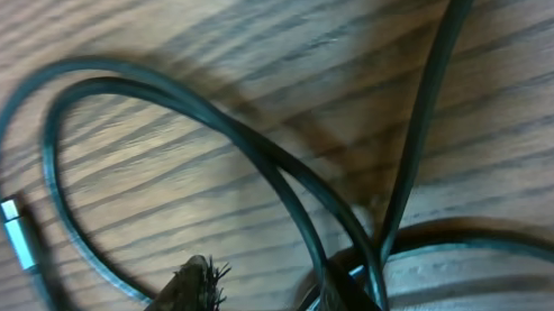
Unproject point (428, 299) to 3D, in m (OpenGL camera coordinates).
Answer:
(0.047, -0.044, -0.114)

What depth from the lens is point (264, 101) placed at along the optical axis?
0.10 m

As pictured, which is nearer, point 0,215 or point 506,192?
point 506,192

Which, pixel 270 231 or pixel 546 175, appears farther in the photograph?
pixel 270 231

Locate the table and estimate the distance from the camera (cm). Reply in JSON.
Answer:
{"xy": [545, 111], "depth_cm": 8.6}

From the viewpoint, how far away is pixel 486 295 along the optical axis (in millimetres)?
109

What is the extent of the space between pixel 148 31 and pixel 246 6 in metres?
0.03

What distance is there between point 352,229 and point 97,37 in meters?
0.10

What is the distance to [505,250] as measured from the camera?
102 millimetres

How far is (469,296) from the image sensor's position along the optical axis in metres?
0.11

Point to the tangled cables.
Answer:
[243, 138]

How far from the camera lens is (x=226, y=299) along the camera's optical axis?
13.6cm

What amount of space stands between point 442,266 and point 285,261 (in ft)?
0.16

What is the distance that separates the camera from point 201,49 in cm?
10.1

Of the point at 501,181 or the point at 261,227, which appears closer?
the point at 501,181

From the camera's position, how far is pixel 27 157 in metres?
0.13

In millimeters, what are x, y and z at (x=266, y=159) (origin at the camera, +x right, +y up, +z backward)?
(-3, -1, -106)

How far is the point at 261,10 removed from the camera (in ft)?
0.30

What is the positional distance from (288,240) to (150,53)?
7.2 centimetres
